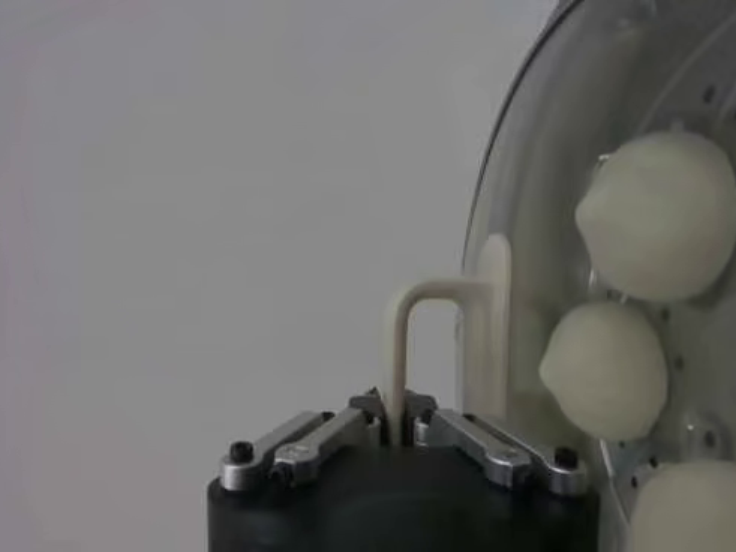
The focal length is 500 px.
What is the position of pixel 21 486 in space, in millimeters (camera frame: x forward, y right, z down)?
(504, -359, 218)

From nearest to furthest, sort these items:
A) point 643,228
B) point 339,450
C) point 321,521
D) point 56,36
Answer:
point 321,521 < point 339,450 < point 643,228 < point 56,36

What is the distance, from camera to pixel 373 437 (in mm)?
203

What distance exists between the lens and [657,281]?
0.204 metres

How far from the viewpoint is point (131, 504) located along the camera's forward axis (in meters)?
0.519

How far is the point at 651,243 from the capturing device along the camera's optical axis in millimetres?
196

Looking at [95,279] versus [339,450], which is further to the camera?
[95,279]

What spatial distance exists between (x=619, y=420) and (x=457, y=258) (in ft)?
0.938

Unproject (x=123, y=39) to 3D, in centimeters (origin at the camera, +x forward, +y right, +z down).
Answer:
(47.8, -23.6, -22.8)

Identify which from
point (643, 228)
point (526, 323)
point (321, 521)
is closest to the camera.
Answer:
point (321, 521)

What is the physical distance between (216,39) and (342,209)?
20.5 cm

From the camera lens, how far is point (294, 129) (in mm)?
503

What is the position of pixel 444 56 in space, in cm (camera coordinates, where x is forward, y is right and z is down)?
(50.9, 7.8, -22.5)

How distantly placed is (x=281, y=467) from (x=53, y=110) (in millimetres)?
478

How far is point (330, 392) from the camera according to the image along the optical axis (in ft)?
1.714

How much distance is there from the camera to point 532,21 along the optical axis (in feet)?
1.690

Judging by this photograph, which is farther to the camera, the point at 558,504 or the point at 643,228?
the point at 643,228

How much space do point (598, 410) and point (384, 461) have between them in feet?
0.502

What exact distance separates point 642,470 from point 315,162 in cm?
38.6

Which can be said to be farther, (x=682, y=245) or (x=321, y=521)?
(x=682, y=245)

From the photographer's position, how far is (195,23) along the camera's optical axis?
484 mm

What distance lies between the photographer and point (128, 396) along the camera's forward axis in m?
0.511

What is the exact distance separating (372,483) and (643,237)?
14.2 centimetres
